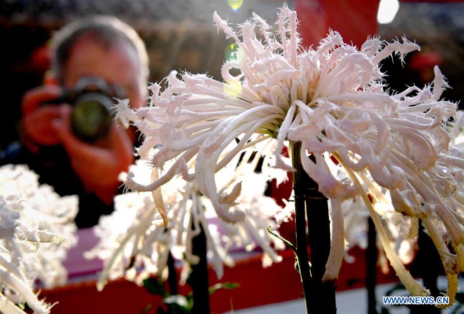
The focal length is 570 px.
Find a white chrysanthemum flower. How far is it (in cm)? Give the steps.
Pixel: (185, 218)
Edge pixels: (85, 254), (279, 207)
Span in the image = √((279 - 85)² + (254 - 207)²) = 200 px
True span ≈ 18.1 cm
Distance from the camera = focal length × true span / span in the image = 570 × 18.1 / 200 = 51.6 cm
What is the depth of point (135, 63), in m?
1.06
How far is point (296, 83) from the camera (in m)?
0.35
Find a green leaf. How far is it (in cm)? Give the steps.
Pixel: (223, 286)
Edge pixels: (208, 289), (238, 284)
Span in the image = √((238 - 208)² + (289 - 284)²) = 30 px
True span ≈ 2.7 cm
Distance from the camera = focal length × true span / span in the image = 570 × 2.7 / 30 = 51.3 cm
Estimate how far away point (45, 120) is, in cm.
98.4
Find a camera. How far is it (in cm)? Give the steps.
Pixel: (91, 107)
Edge pixels: (85, 141), (96, 77)
Span in the image = √((96 - 85)² + (141 - 77)²) = 65 px
True span ≈ 10.8 cm
Distance from the camera = focal length × true span / span in the image = 570 × 10.8 / 65 = 94.7 cm
